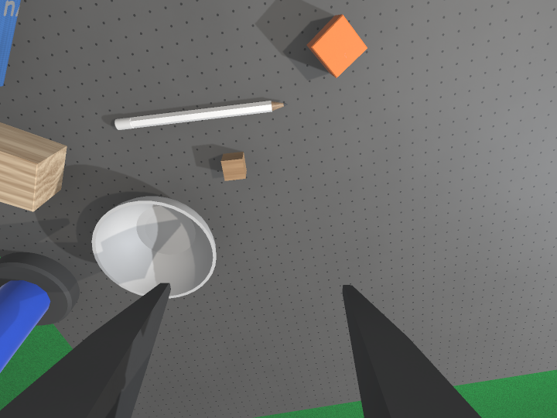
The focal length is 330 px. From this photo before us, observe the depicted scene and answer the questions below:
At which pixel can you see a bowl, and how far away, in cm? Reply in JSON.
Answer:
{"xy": [155, 246], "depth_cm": 34.0}

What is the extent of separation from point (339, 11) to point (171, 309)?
1.149 ft

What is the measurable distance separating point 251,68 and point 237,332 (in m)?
0.310

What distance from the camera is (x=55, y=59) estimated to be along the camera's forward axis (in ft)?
0.839

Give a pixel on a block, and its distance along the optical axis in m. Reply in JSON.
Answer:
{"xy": [234, 166], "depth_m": 0.285}

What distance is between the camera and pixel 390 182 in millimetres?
319

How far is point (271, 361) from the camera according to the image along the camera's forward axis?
445 millimetres

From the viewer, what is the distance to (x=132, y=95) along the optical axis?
27.1 centimetres

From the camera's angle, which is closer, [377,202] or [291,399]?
[377,202]

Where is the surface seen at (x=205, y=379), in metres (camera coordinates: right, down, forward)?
(-0.102, 0.239, 0.458)

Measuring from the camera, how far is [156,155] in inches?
11.67

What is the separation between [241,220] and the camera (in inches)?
13.15

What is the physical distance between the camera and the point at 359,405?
6.237 feet

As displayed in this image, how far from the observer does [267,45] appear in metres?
0.257

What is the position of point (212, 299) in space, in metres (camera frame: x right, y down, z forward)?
(-0.078, 0.106, 0.385)

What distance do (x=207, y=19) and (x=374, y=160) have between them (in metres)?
0.184

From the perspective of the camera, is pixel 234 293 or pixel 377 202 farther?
pixel 234 293

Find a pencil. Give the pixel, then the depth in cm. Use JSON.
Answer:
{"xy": [197, 114], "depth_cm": 27.2}

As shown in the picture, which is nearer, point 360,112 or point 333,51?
point 333,51

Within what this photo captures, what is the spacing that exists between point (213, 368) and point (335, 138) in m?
0.347
